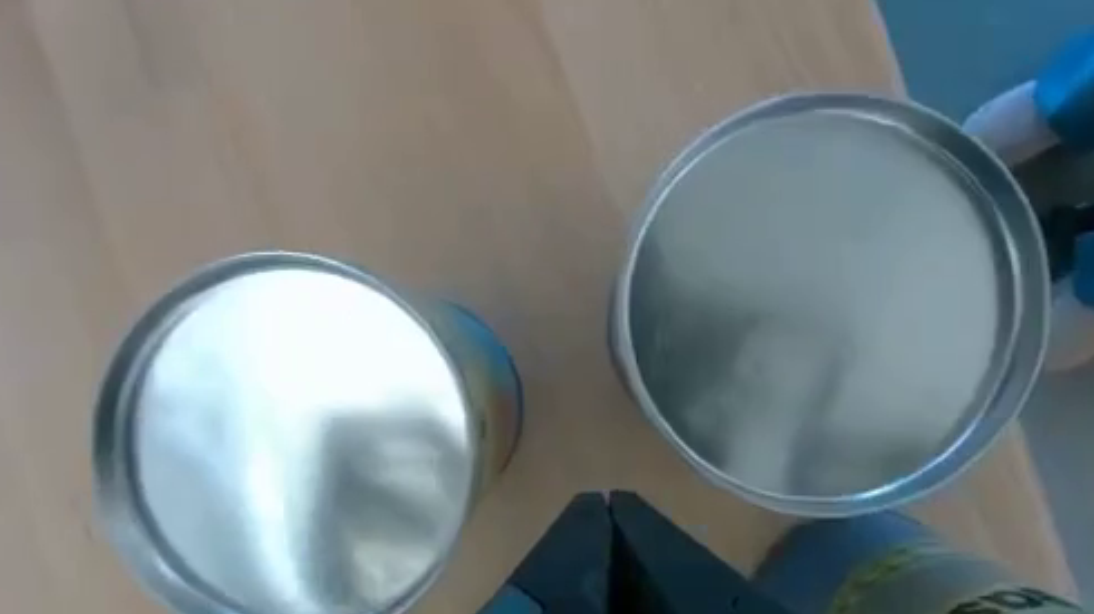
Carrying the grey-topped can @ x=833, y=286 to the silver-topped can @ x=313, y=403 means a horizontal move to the left in the frame.
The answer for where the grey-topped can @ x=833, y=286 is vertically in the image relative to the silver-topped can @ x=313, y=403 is up.
